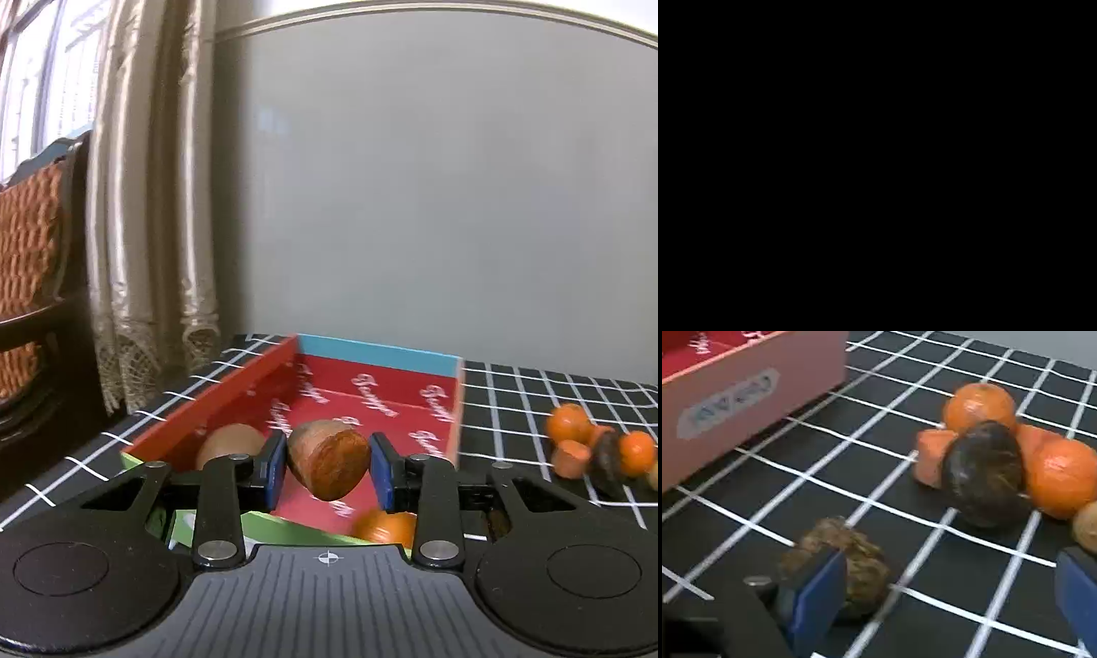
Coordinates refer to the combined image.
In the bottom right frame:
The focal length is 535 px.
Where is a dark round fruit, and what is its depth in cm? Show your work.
Pixel: (983, 472)
Edges: (972, 427), (992, 532)
Apparent size = sqrt((992 - 972)^2 + (532 - 427)^2) = 107 px
Real size: about 5.0 cm
Distance = focal length * real size / apparent size = 535 * 5.0 / 107 = 25.0 cm
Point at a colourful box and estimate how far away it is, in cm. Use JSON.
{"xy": [693, 405], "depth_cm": 23.4}
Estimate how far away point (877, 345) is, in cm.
44.8
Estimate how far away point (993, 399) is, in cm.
29.5
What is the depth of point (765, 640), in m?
0.071
